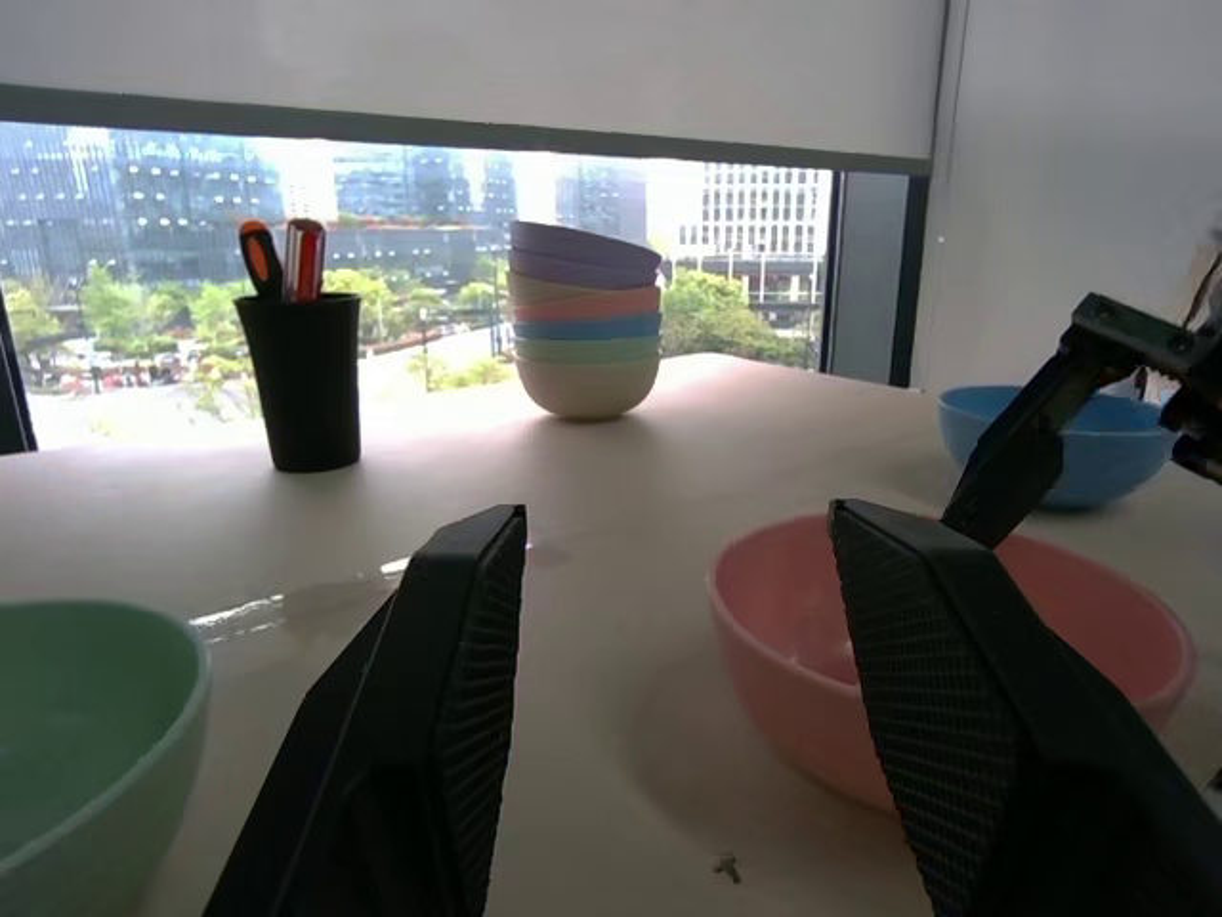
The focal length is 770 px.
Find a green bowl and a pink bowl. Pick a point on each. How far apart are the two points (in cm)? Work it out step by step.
Green bowl: at (621, 348), depth ≈ 62.0 cm
Pink bowl: at (774, 583), depth ≈ 28.5 cm
Difference in the image plane ≈ 14.6 cm
Depth difference = 62.0 − 28.5 = 33.5 cm
Distance = √(difference in the image plane² + depth difference²) = √(14.6² + 33.5²) = 36.5 cm
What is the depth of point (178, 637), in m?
0.210
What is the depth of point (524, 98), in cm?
81.9
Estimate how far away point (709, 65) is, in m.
0.926
